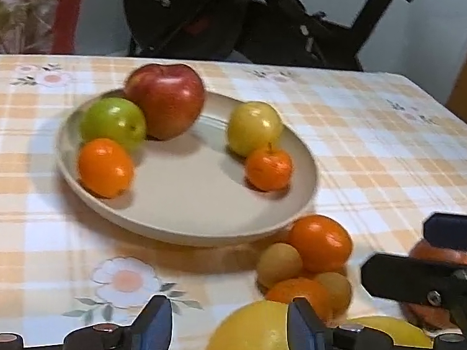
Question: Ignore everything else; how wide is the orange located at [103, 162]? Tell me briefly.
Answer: The orange located at [103, 162]: about 36 millimetres.

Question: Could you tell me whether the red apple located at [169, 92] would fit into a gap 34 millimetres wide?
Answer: no

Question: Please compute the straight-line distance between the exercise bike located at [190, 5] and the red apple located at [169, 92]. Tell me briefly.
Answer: About 1147 millimetres apart.

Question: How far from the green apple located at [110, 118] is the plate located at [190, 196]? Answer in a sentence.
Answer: The distance is about 79 millimetres.

